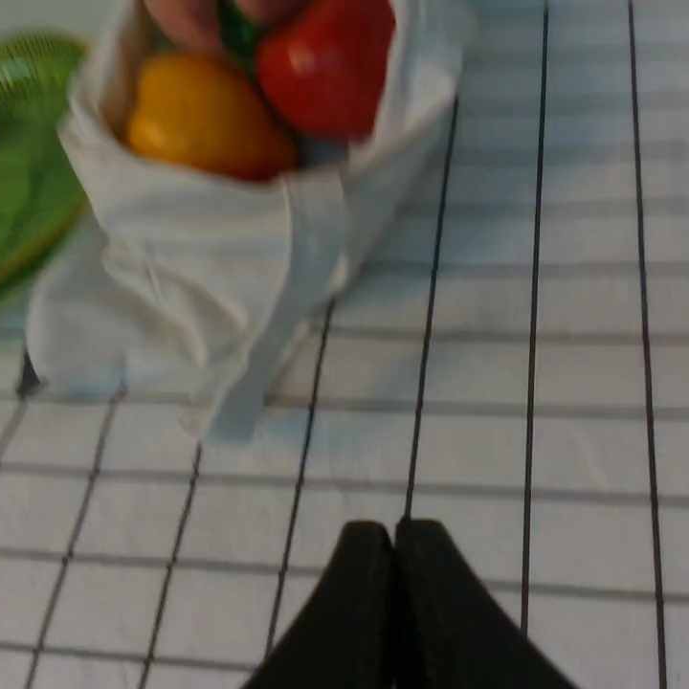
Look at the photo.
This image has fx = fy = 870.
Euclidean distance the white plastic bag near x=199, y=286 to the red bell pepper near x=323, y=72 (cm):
12
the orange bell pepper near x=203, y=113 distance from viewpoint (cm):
40
